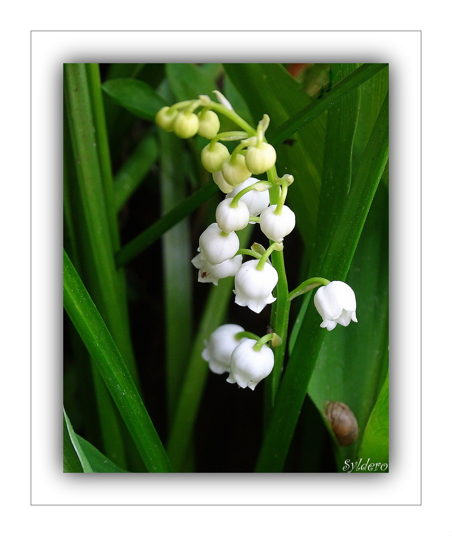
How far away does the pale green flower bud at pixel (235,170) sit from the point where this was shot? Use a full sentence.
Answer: In camera coordinates, the pale green flower bud at pixel (235,170) has a depth of 5.1 inches.
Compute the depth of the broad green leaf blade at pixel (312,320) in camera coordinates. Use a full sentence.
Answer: The range from the camera to the broad green leaf blade at pixel (312,320) is 6.2 inches.
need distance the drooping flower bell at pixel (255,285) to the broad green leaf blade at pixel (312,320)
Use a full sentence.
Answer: Measured point to point, the drooping flower bell at pixel (255,285) and the broad green leaf blade at pixel (312,320) are 0.9 inches apart.
